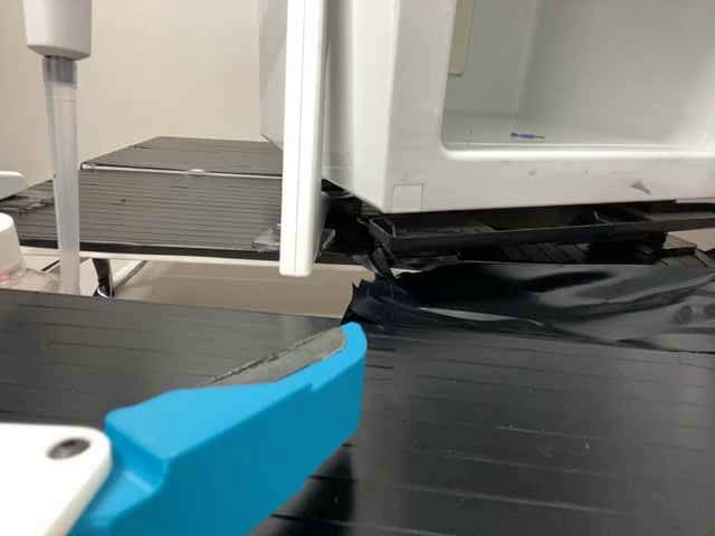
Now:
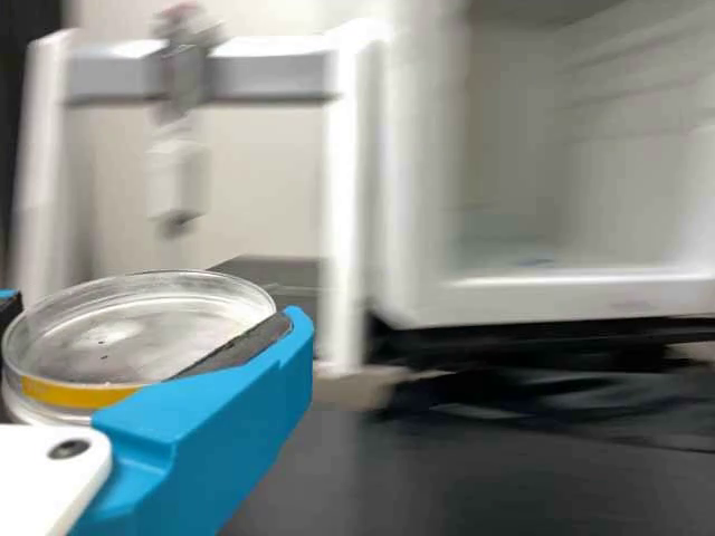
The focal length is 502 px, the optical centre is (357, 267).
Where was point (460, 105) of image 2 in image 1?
out of view
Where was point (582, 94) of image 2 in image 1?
out of view
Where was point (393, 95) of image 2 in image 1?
out of view
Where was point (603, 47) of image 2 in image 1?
out of view
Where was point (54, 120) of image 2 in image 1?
out of view
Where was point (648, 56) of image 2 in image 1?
out of view
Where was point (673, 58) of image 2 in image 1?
out of view
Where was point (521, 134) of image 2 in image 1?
out of view
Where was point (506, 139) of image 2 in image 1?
out of view
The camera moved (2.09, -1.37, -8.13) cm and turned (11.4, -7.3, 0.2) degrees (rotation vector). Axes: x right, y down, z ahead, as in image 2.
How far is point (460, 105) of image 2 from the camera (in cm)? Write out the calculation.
Same point in image 1: out of view, so can't triangulate
Estimated depth ≈ 61.7 cm
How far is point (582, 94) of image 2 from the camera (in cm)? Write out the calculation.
Same point in image 1: out of view, so can't triangulate
Estimated depth ≈ 59.6 cm
